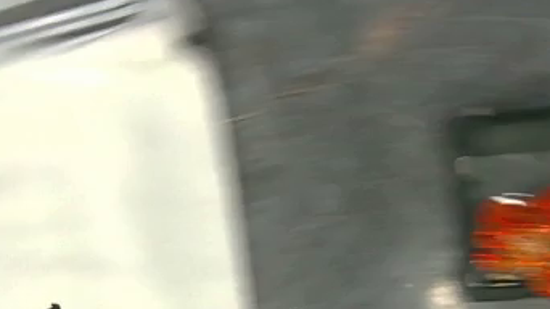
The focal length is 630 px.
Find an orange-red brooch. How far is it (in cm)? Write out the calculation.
Pixel: (528, 238)
Opposite edges: (529, 197), (549, 296)
Size in pixels = sqrt((549 - 529)**2 + (296 - 197)**2) = 101 px
True size ~ 4.3 cm
Distance = focal length * true size / size in pixels = 630 * 4.3 / 101 = 26.8 cm
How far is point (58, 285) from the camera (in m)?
0.336
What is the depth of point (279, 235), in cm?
30.3
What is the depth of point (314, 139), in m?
0.298
